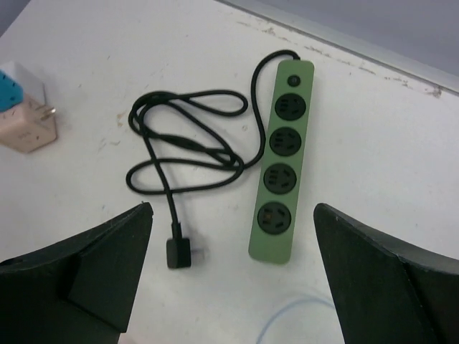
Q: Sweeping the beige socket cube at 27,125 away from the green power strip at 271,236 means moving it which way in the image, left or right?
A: left
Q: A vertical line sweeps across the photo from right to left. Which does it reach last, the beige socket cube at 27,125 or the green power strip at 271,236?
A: the beige socket cube
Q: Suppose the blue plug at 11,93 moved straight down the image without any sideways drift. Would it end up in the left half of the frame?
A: yes
